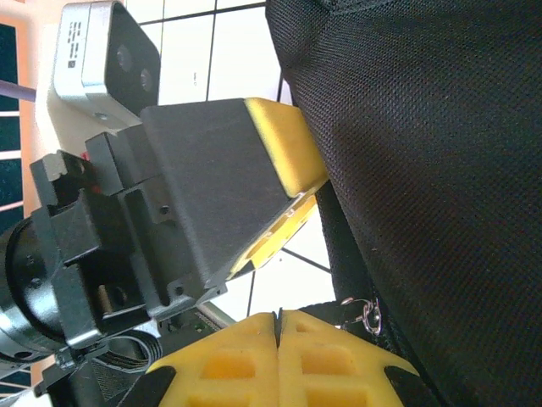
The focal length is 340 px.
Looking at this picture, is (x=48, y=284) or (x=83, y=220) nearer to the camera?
(x=83, y=220)

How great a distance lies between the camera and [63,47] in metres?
0.13

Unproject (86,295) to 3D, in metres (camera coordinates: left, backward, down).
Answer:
(0.051, -0.092, 0.024)

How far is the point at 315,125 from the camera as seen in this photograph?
0.337ft

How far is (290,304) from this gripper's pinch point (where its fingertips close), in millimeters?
207

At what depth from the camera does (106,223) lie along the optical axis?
98 mm

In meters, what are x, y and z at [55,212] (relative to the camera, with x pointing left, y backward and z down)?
(0.065, -0.100, 0.002)

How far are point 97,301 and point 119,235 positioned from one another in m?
0.02

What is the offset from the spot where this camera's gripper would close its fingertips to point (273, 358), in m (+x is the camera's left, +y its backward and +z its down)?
(0.001, 0.027, -0.004)

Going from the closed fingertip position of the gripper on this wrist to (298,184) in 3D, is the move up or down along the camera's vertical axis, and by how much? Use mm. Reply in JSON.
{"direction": "up", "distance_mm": 41}

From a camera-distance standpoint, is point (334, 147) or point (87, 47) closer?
point (334, 147)

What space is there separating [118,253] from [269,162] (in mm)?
52

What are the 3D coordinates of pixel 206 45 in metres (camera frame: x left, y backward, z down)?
(0.066, -0.339, -0.165)

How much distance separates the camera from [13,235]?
0.415ft

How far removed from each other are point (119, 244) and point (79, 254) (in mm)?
11

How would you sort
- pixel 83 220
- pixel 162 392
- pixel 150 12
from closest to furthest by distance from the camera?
pixel 162 392
pixel 83 220
pixel 150 12

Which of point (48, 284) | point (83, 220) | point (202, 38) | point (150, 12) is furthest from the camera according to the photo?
point (150, 12)

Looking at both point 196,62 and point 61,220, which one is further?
point 196,62

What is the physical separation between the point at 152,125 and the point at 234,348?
0.07 metres

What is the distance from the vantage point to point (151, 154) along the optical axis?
108 mm

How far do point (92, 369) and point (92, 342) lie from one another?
23.3cm

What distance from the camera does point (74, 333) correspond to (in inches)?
3.56

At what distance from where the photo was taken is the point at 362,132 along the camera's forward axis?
0.09 metres

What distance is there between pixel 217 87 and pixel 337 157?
10.61 inches

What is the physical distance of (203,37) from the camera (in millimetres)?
340

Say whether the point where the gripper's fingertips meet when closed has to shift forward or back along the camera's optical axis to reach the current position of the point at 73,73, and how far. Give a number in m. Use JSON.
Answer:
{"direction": "forward", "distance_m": 0.036}

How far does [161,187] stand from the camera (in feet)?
0.35
